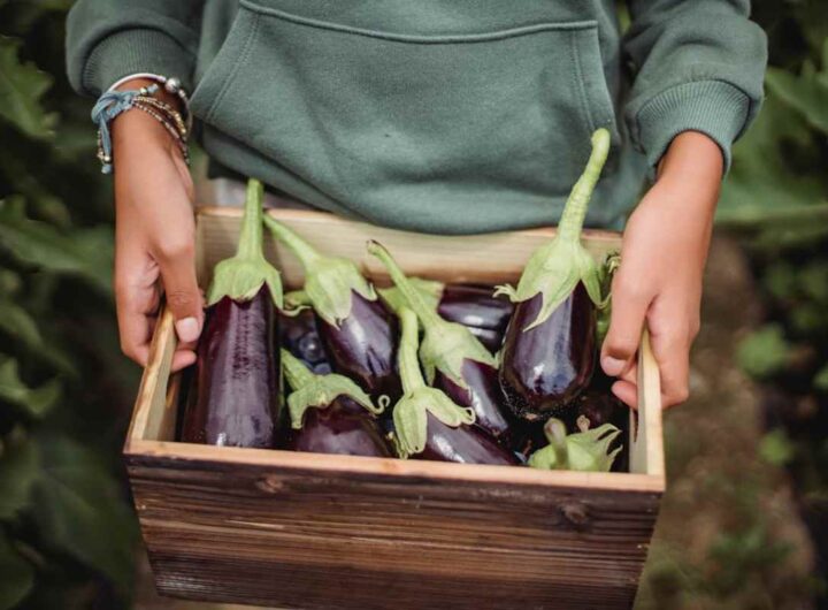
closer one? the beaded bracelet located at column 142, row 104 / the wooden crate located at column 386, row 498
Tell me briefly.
The wooden crate, by the look of it.
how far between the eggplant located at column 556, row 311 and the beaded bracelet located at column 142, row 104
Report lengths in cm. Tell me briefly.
Around 33 centimeters, point to point.
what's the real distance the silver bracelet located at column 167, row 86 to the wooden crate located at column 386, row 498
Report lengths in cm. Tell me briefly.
roughly 37 centimeters
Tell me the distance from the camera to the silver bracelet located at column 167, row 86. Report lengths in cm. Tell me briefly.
Roughly 103 centimeters from the viewpoint.
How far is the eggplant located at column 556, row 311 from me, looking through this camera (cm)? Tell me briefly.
Looks like 93 centimeters.
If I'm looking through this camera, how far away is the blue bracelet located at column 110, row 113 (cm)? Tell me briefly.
Maybe 100 centimeters.
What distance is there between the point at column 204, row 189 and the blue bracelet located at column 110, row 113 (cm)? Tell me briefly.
Around 13 centimeters, point to point.
